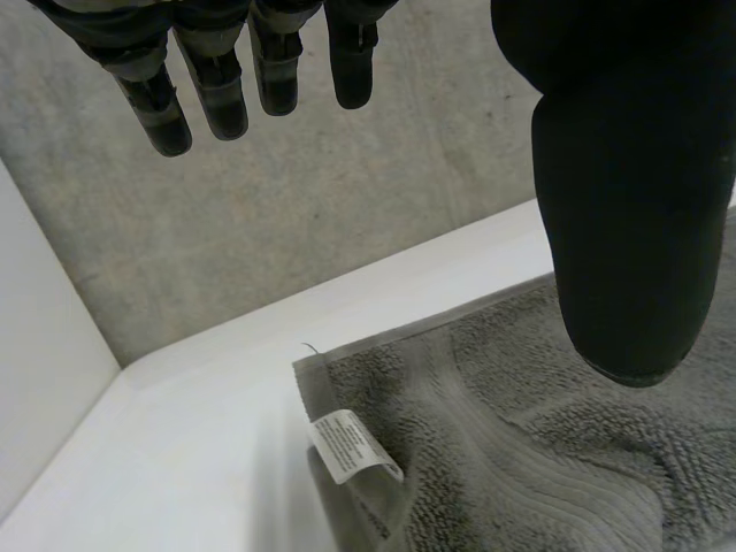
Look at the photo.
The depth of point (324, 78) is 0.64 m.
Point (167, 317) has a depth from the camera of 0.68 m.
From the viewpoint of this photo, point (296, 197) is 0.68 m away.
